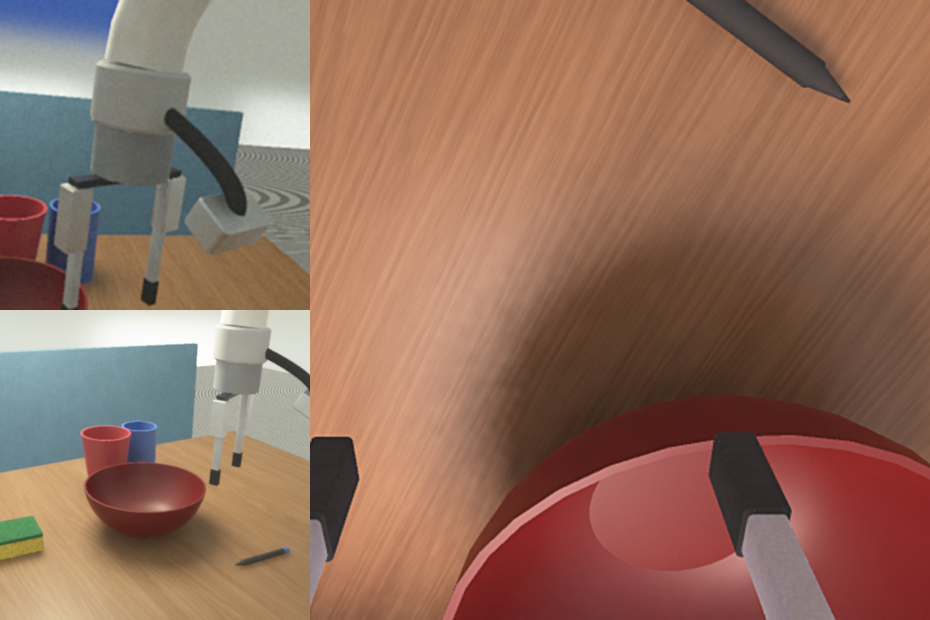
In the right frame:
Q: For alignment with the pen, how should the TCP move sideways and vertically in the tool frame? Answer in a sentence.
A: Translate 6.7 cm right and 7.9 cm up.
Q: How far apart sideways are the gripper tips and the bowl, and in what direction? Tell me briefly.
A: Just about 6.6 cm right.
Q: From the fingertips, how far forward (along the gripper axis) is the bowl? Tell me briefly.
A: Roughly 8.9 cm ahead of the tips.
Q: Along the line the hand is pointing, how far ahead of the fingertips does the pen lie? Tell me briefly.
A: About 8.1 cm along the axis.
Q: Is it an upward or downward move in the gripper's image to point at the bowl? Answer in a sentence.
A: Move down in the image.
